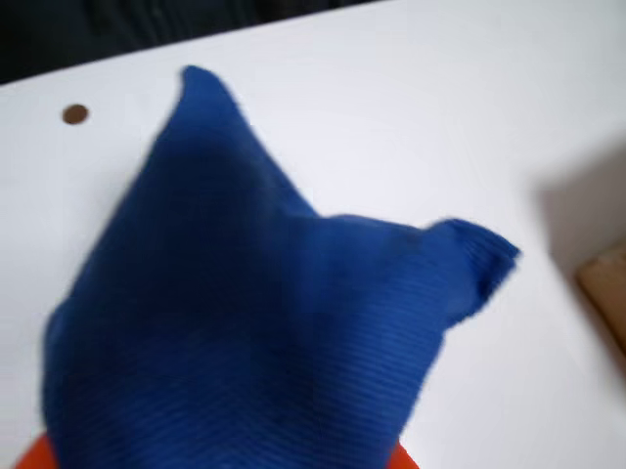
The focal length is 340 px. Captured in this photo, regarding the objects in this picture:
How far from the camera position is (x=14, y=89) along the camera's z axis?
120 mm

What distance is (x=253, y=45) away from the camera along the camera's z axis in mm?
130

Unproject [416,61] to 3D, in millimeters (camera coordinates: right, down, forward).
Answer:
(42, -71, 135)

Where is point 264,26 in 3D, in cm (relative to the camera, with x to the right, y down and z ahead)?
(-1.8, -8.3, 13.3)

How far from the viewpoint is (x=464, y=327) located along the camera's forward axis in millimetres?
110

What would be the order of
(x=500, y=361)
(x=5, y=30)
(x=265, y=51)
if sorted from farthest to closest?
(x=5, y=30) > (x=265, y=51) > (x=500, y=361)

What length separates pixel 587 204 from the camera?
0.126 meters

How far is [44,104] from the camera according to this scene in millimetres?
120

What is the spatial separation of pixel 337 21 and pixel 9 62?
0.517 ft

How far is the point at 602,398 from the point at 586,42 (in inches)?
5.78

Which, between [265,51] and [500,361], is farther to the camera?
[265,51]

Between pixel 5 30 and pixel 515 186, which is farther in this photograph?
pixel 5 30

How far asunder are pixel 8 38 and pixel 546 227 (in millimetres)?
252

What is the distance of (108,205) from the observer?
0.113 meters

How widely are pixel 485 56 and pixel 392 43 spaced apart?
3.9cm

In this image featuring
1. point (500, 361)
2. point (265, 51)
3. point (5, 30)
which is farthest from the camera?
point (5, 30)

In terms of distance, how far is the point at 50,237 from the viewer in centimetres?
10.8

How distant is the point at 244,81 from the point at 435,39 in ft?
0.263

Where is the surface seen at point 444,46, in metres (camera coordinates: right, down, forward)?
(0.055, -0.079, 0.139)

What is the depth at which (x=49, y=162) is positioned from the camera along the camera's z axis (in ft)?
0.375

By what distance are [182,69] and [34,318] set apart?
9.7 centimetres

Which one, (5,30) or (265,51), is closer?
(265,51)

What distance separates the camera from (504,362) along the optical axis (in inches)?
4.26
